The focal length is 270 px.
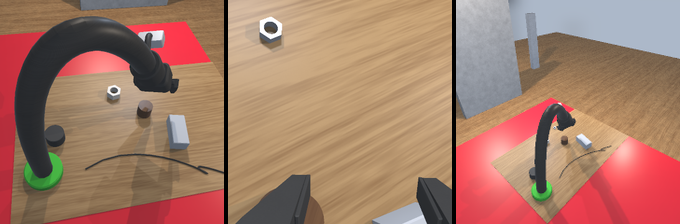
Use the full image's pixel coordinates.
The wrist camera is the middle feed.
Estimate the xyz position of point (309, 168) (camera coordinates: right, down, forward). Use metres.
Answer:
(-0.023, 0.044, 0.211)

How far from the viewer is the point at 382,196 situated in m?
0.23

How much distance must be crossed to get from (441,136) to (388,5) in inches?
5.29

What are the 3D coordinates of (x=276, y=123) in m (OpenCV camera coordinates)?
(-0.048, 0.008, 0.209)

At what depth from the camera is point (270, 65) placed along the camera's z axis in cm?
21.6

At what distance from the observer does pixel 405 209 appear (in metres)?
0.22

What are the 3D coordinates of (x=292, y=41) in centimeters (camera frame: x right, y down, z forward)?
(-3.8, -5.8, 22.5)

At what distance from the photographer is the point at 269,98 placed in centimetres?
21.1

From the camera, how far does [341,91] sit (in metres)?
0.23

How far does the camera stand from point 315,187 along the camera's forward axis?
8.26 inches

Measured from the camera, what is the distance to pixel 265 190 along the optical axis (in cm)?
19.9

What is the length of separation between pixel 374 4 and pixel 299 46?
0.09m

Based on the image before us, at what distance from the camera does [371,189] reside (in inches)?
8.78

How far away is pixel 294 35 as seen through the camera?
0.23 metres
